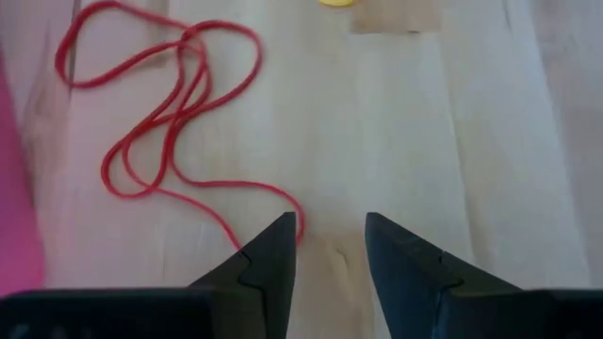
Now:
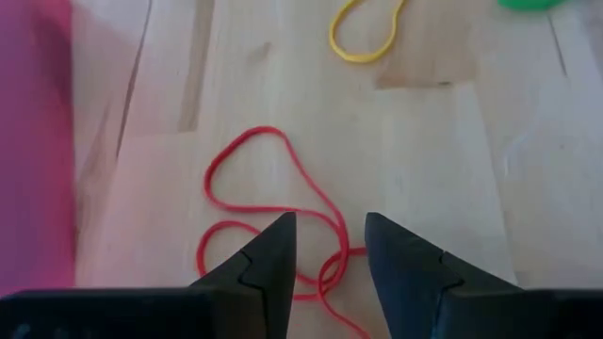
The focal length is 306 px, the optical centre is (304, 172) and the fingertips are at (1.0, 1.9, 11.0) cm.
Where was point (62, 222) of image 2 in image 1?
[13, 166]
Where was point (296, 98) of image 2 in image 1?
[275, 38]
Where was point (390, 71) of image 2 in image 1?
[366, 13]
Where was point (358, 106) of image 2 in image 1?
[335, 52]
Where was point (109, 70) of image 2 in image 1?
out of view
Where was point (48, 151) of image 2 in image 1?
out of view
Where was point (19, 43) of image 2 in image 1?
out of view
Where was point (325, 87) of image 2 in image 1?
[304, 28]
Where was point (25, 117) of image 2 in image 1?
out of view
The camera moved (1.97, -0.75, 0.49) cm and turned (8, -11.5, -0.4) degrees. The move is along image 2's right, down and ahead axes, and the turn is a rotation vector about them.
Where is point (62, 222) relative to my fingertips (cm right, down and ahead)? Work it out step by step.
Match in image 1: (13, 166)
Lens distortion: small
With the camera's turn undone = (13, 166) rotated by (-8, 11.5, 0.4) degrees = (111, 205)
Parallax in x = 111 − 62 = 49 px
Pixels from centre = 111 − 304 = -193 px
Depth = (focal length × move right − pixels from centre × move ahead) ÷ parallax = (306 × 1.97 − (-193) × 0.49) ÷ 49 = (602.82 − (-94.57)) ÷ 49 = 697.39 ÷ 49 = 14.2 cm
Right of the camera ≈ -11.4 cm
Down from the camera ≈ 2.4 cm
From the fingertips = (right, down, depth) − fingertips = (-11.4, 2.4, 14.2) − (1.0, 1.9, 11.0) = (-12.4, 0.5, 3.2) cm
Would the fingertips close on that exact spot? no
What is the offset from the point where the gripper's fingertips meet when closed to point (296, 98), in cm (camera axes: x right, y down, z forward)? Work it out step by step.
Match in image 1: (275, 38)
Lens distortion: small
With the camera's turn undone = (275, 38) rotated by (-8, 11.5, 0.4) degrees = (337, 86)
Parallax in x = 337 − 296 = 41 px
Pixels from centre = 337 − 304 = 33 px
Depth = (focal length × move right − pixels from centre × move ahead) ÷ parallax = (306 × 1.97 − 33 × 0.49) ÷ 41 = (602.82 − 16.17) ÷ 41 = 586.65 ÷ 41 = 14.3 cm
Right of the camera = (x − centre x) × depth ÷ focal length = (296 − 304) × 14.3 ÷ 306 = -0.4 cm
Down from the camera = (y − centre y) × depth ÷ focal length = (98 − 172) × 14.3 ÷ 306 = -3.5 cm
From the fingertips = (right, down, depth) − fingertips = (-0.4, -3.5, 14.3) − (1.0, 1.9, 11.0) = (-1.4, -5.4, 3.3) cm
Would the fingertips close on that exact spot? no
